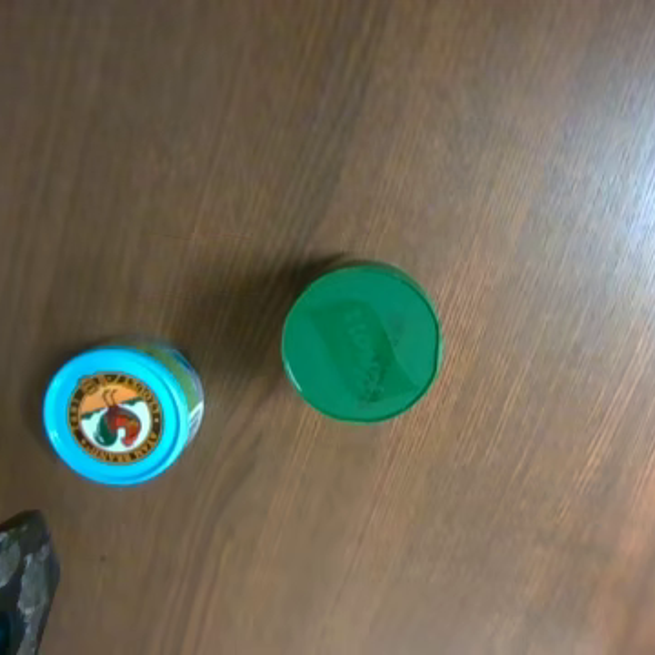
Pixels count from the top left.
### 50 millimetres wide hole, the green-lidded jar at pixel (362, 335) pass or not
no

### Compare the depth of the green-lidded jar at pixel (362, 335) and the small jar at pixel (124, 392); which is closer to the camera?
the green-lidded jar

